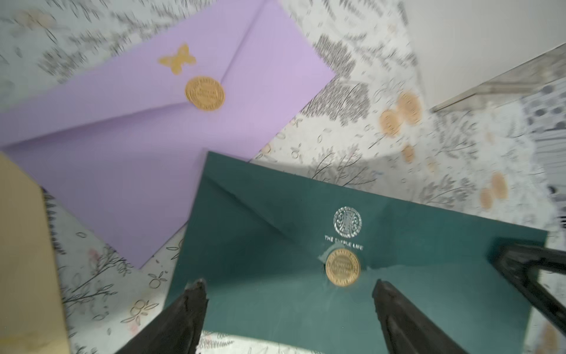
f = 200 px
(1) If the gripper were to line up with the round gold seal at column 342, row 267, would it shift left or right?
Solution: Right
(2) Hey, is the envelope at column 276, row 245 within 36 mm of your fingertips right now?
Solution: No
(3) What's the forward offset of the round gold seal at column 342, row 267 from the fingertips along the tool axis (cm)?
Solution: 3.8 cm
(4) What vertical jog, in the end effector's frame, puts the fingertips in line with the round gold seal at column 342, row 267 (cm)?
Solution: 3.0 cm down
